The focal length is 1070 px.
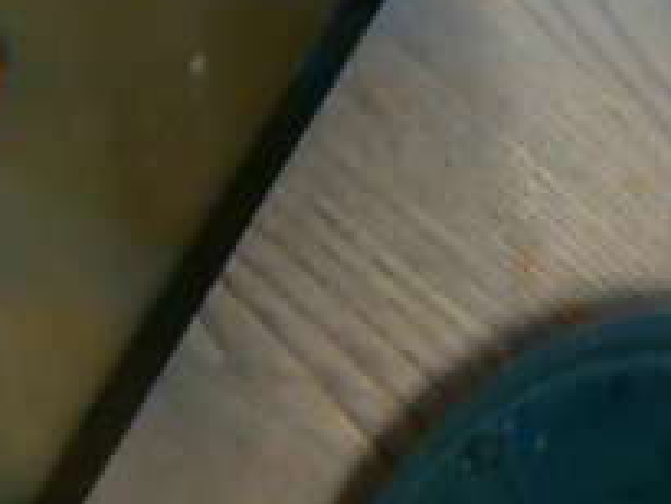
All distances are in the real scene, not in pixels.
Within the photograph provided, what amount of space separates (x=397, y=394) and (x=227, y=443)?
65mm

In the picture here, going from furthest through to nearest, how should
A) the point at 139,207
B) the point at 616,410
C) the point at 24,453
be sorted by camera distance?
the point at 616,410, the point at 139,207, the point at 24,453

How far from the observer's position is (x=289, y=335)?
37.9cm

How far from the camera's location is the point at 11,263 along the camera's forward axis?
348mm

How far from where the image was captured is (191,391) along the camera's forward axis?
36.4 centimetres

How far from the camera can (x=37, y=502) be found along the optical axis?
1.108ft

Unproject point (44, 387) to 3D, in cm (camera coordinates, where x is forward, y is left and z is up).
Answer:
(34.4, 9.0, -4.3)

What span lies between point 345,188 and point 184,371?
9.0 cm

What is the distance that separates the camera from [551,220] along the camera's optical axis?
16.82 inches

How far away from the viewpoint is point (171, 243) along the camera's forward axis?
14.47 inches

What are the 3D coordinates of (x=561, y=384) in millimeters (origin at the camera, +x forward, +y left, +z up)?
(409, -89, -52)

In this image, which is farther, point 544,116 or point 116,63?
point 544,116

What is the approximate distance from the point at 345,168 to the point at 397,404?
0.293 feet

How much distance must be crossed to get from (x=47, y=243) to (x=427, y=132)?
0.15 m

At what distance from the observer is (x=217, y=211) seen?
37.4 centimetres

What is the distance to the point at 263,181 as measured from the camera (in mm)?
380

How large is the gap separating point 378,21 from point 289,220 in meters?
0.09

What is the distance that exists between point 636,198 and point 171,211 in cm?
19.8

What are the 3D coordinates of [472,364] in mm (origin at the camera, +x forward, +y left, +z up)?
(403, -53, -43)

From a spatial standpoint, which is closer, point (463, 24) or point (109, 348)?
point (109, 348)

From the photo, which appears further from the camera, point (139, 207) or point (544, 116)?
point (544, 116)

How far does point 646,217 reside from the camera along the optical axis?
1.460 ft

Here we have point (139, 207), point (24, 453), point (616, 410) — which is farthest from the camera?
point (616, 410)
